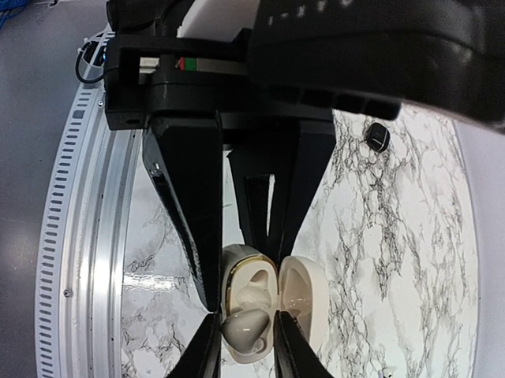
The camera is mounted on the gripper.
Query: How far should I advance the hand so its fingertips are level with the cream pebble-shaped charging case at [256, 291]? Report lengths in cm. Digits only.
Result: 1.3
